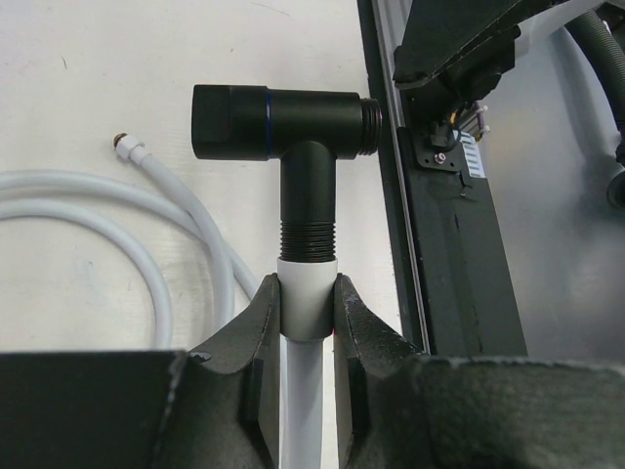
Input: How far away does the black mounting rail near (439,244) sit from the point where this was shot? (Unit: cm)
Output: 46.6 cm.
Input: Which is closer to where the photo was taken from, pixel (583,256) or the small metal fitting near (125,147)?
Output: The small metal fitting near (125,147).
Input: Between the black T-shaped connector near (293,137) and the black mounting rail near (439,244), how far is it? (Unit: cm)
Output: 37.1 cm.
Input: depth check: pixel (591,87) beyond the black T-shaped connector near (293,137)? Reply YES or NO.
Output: YES.
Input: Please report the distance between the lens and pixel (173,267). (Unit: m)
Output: 0.348 m.
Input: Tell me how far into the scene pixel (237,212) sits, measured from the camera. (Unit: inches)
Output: 15.3 in.
